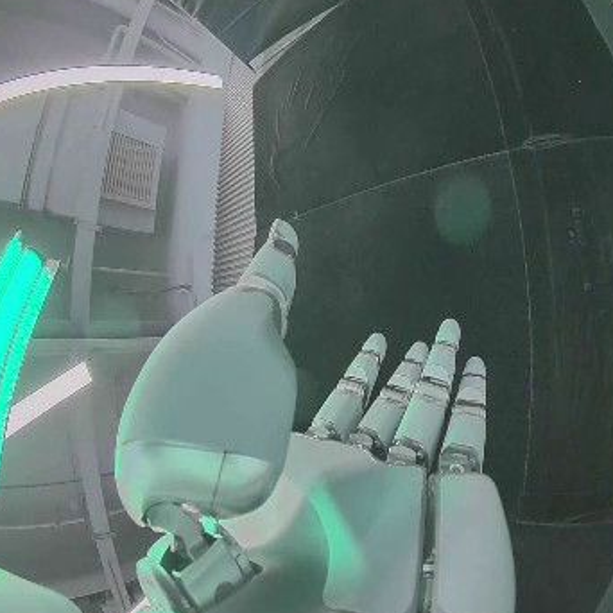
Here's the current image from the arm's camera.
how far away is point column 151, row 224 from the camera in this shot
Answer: roughly 6 feet
